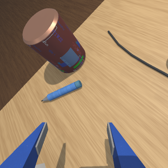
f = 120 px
Need to know if the can at (53, 41) is further from the camera than the marker at (63, 91). No.
Please tell me the depth of point (2, 104) as seen from the camera. Roughly is fine. Point (2, 104) sits about 57 inches away.
the depth at point (138, 90)? Roughly is fine. It's roughly 8 inches from the lens.
